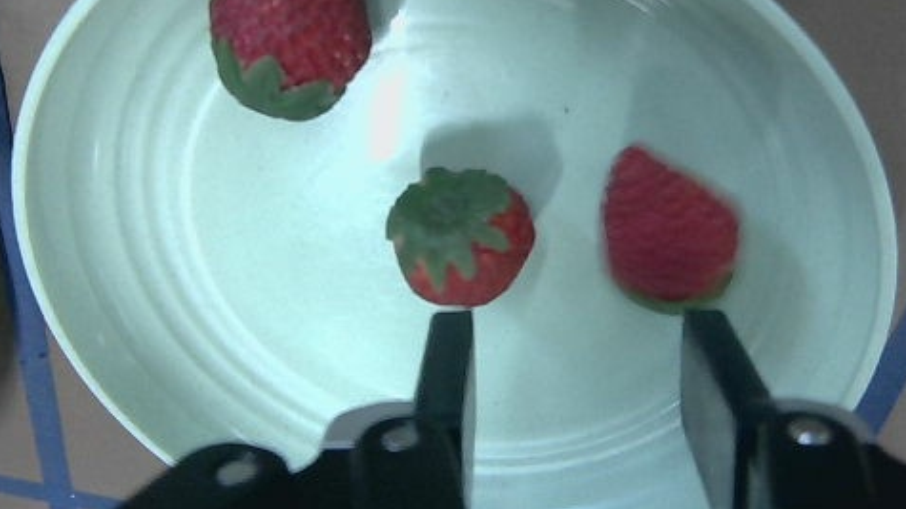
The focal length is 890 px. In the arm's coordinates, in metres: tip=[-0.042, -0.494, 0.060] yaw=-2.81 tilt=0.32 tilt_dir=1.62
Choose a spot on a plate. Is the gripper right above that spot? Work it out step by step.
Plate: pixel (224, 294)
Going straight down, the gripper lands at: (591, 197)
Error right in the image ≈ -0.092 m
Error up in the image ≈ -0.032 m
Image right, in the arm's axes = (cos(yaw), sin(yaw)) = (cos(-2.81), sin(-2.81)) = (-0.946, -0.326)
Image up, in the arm's axes = (-sin(yaw), cos(yaw)) = (0.326, -0.946)
Move = error right * image right + error up * image up = -0.092 * (-0.946, -0.326) + (-0.032) * (0.326, -0.946) = (0.077, 0.060) m
New position = tip + move = (-0.042, -0.494) + (0.077, 0.060) = (0.035, -0.434) m
Distance to move = sqrt(0.077^2 + 0.060^2) = 0.098 m
Lined up (within 0.02 m)? 0.098 >= 0.02, so no
